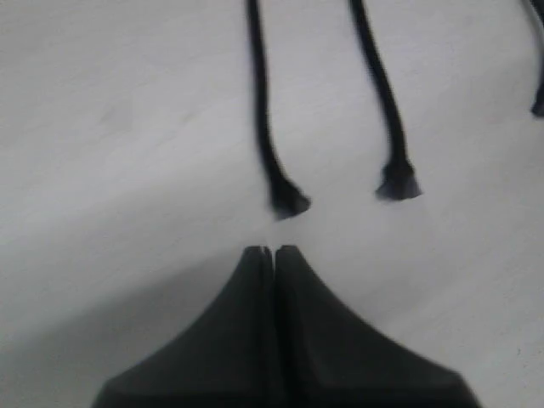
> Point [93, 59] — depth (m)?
0.212 metres
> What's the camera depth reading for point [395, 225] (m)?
0.248 metres
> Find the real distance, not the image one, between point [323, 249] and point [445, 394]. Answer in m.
0.188 metres
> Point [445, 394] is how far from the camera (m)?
0.049 metres
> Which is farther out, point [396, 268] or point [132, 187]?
Point [396, 268]
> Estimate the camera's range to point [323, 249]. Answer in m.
0.237 metres
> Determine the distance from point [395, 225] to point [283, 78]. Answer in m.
0.108 metres
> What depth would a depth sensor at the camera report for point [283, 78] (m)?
0.235 metres
